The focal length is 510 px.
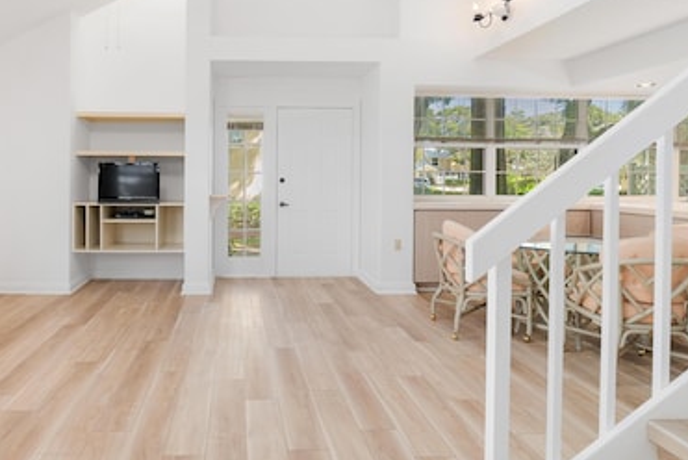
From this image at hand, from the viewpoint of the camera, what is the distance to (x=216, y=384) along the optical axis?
292 centimetres

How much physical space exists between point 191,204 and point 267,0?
7.80ft

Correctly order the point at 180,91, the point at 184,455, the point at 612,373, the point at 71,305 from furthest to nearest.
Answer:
1. the point at 180,91
2. the point at 71,305
3. the point at 184,455
4. the point at 612,373

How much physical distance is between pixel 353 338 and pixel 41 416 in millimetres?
2145

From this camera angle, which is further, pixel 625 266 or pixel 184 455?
pixel 625 266

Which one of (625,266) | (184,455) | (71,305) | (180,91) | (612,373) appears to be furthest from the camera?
(180,91)

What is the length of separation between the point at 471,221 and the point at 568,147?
1.50 meters

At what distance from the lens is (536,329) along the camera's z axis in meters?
4.49

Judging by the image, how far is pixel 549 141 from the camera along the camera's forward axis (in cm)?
613

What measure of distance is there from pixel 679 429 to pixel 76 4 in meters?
5.11

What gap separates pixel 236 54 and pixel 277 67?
0.50 m

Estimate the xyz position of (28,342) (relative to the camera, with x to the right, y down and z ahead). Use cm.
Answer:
(-222, 80, 335)

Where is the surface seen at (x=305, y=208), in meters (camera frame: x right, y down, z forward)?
(-0.48, -0.26, 5.86)

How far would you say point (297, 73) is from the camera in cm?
537

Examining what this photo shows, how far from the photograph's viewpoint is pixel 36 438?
219 cm

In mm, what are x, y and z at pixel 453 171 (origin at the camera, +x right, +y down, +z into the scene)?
(1171, -684, 6037)

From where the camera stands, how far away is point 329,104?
5783 mm

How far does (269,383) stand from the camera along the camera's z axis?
300 cm

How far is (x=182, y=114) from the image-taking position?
4960mm

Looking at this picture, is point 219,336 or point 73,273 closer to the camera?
point 219,336

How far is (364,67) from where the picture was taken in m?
5.27

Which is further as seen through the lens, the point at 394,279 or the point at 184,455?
the point at 394,279

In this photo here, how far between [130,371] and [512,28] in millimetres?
4025
